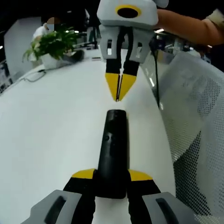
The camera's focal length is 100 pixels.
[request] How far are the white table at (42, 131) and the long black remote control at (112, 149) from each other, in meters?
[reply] Just about 0.161 m.
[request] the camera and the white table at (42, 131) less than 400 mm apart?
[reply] Yes.
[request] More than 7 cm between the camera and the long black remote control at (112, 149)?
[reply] Yes.
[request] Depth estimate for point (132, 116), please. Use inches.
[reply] I'd say 7.9 in.
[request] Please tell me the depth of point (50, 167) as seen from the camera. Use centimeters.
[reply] I'd say 11.9 cm.
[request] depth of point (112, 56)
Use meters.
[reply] I'd estimate 0.135 m.
